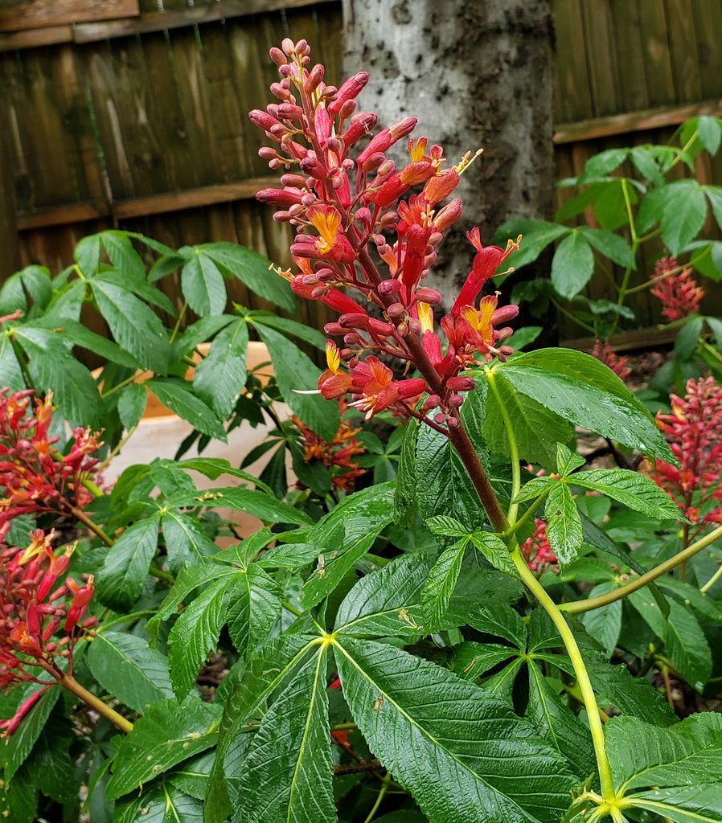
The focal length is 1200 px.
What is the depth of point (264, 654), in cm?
47.9
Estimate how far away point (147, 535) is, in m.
0.627
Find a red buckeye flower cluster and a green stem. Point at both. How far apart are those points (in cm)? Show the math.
Red buckeye flower cluster: pixel (375, 243), depth ≈ 46.5 cm
Green stem: pixel (578, 672), depth ≈ 44.8 cm
Difference in the image plane ≈ 17.9 cm
Depth difference = 46.5 - 44.8 = 1.7 cm
Total distance = sqrt(difference in the image plane^2 + depth difference^2) = sqrt(17.9^2 + 1.7^2) = 18.0 cm
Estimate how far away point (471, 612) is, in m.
0.489
